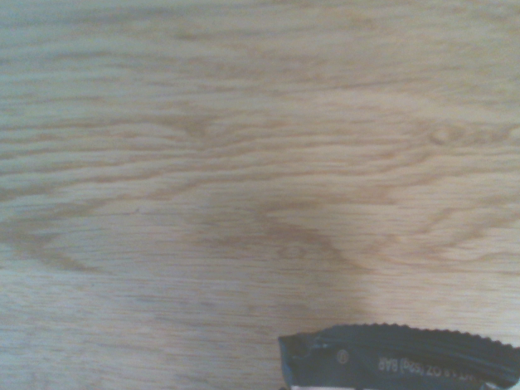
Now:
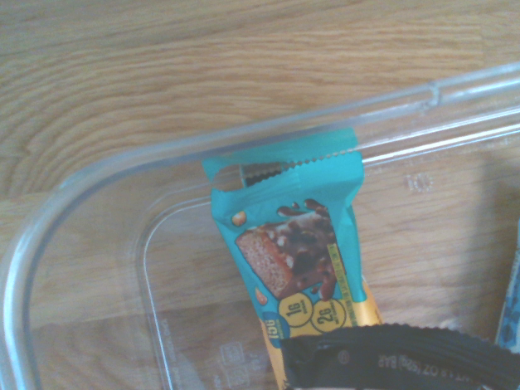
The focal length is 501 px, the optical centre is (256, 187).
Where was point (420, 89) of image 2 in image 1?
out of view
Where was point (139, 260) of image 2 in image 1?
out of view
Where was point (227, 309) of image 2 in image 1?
out of view
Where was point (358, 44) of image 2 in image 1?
out of view
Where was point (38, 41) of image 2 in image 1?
out of view
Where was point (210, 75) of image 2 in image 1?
out of view
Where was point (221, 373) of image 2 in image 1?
out of view
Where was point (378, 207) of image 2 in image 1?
out of view
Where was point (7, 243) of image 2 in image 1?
out of view
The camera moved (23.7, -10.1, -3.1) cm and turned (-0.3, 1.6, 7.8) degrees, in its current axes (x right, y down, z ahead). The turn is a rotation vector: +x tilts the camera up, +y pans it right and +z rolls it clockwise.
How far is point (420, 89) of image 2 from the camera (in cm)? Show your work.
Match in image 1: out of view, so can't triangulate
Estimated depth ≈ 21.0 cm
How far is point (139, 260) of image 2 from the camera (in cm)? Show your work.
Match in image 1: out of view, so can't triangulate
Estimated depth ≈ 20.6 cm
